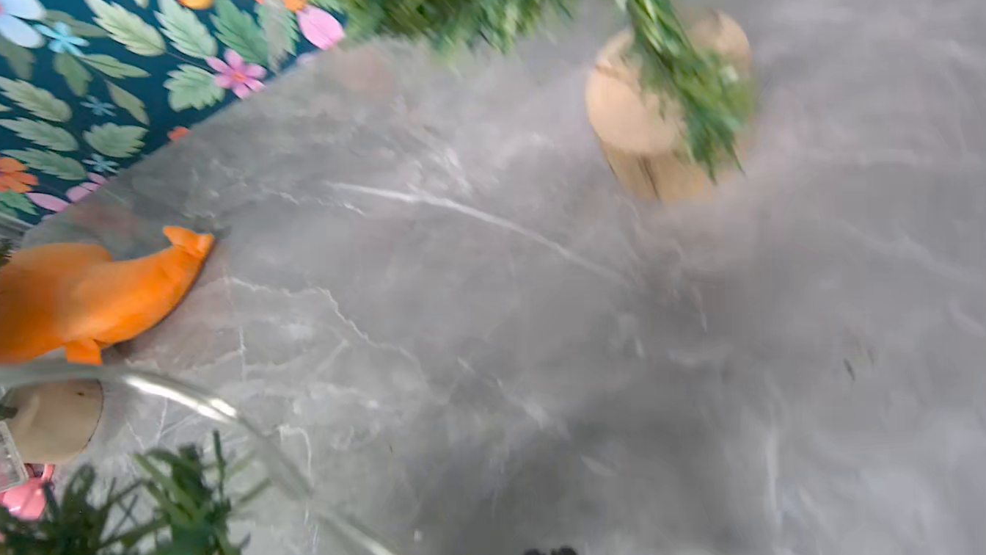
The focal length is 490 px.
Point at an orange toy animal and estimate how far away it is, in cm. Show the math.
Pixel: (70, 299)
Edge pixels: (88, 244), (103, 347)
Size in the image = √((103 - 88)² + (347 - 244)²) = 104 px
Physical size ≈ 9.9 cm
Depth = focal length × physical size / size in the image = 490 × 9.9 / 104 = 46.6 cm
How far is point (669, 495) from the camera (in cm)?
25.4
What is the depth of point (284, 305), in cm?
43.6
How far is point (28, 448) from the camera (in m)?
0.452
